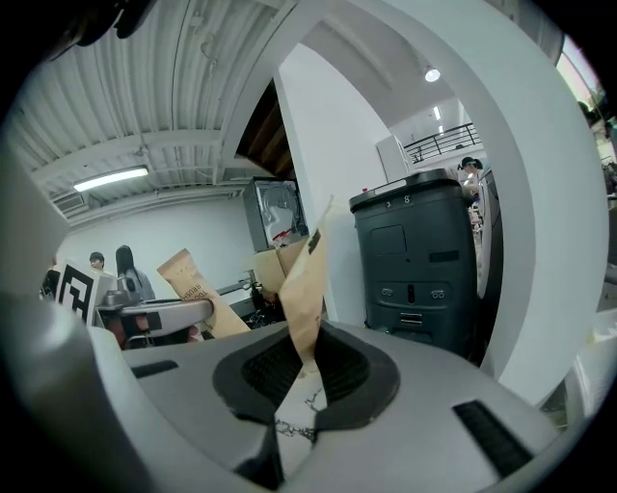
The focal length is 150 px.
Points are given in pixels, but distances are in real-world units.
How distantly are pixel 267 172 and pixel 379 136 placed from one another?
2024 mm

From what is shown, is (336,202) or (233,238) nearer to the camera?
(336,202)

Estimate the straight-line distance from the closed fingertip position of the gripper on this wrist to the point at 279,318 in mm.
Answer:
834

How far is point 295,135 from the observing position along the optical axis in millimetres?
777

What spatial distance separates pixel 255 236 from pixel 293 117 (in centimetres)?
133.4

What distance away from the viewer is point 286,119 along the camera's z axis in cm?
79.9

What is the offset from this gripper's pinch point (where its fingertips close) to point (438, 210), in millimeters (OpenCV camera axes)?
(489, -194, 330)

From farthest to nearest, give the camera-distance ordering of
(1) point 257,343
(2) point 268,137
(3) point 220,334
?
(2) point 268,137
(3) point 220,334
(1) point 257,343

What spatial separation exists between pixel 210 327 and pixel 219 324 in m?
0.013

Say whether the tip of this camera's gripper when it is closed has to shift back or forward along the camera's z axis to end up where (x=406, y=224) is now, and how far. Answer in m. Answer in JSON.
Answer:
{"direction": "forward", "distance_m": 0.425}

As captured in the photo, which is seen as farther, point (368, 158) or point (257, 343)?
point (368, 158)

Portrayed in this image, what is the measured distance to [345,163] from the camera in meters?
1.057

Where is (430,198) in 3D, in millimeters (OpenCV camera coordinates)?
(458, -187, 448)

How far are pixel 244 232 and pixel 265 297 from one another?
2.684 metres

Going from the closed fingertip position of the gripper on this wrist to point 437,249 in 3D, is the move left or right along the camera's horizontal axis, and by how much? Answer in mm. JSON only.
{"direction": "right", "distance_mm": 498}

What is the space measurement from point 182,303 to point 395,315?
796 mm

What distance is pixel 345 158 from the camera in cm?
107.0

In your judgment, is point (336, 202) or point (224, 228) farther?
point (224, 228)

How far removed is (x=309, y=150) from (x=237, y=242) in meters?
2.780

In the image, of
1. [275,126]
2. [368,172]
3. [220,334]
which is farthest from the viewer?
[275,126]

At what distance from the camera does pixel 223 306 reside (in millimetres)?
161

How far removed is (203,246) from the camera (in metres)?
2.593

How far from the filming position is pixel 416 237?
1.670 ft

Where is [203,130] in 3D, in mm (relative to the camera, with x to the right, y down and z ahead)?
(-1405, -1547, 1343)

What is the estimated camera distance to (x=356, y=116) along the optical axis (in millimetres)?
1412

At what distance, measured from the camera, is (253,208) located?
163.9 centimetres

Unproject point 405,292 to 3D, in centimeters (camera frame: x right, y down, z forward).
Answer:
(42.8, 20.2, 57.5)
